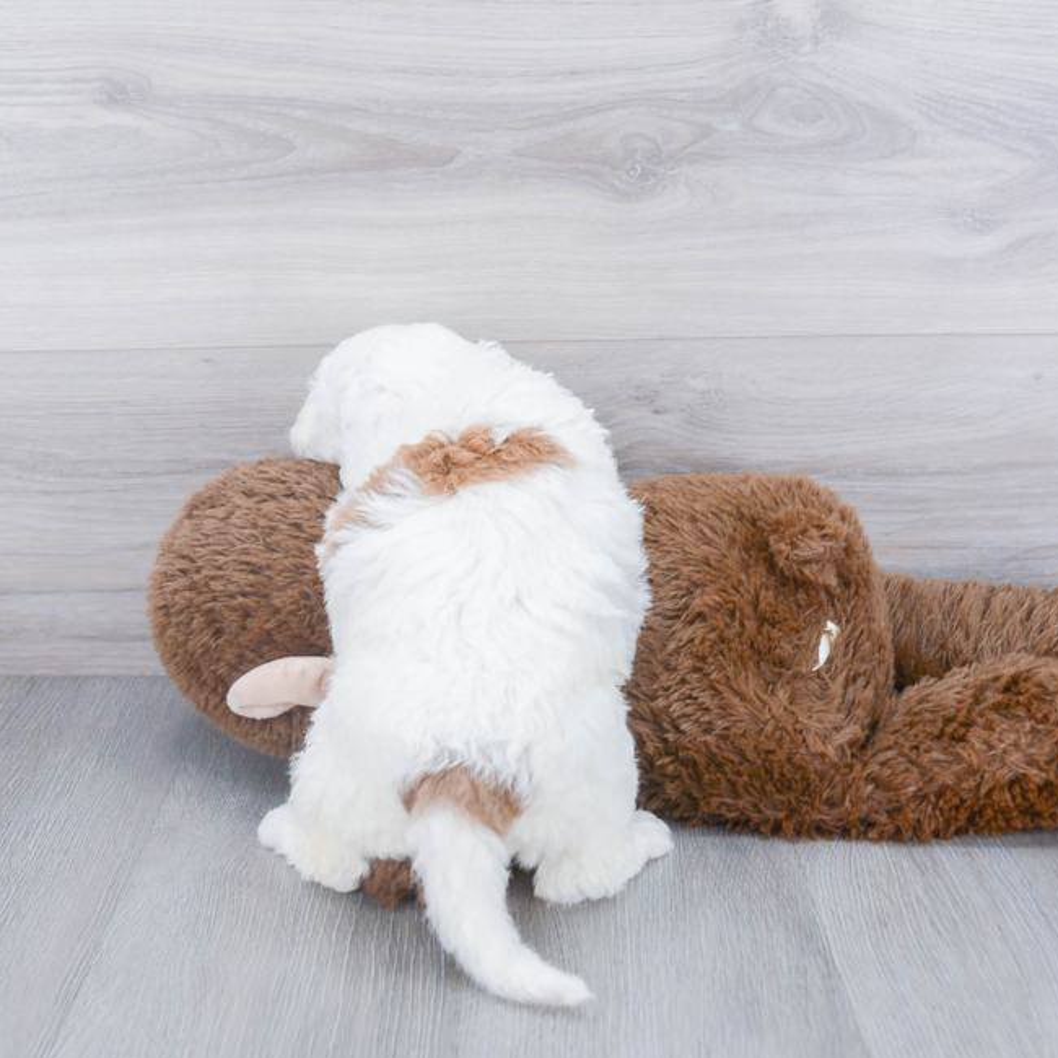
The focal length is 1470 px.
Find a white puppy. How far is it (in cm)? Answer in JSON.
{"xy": [471, 643], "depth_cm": 61.8}
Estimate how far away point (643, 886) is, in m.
0.68
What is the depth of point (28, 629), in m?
0.89
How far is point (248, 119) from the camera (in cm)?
77.2
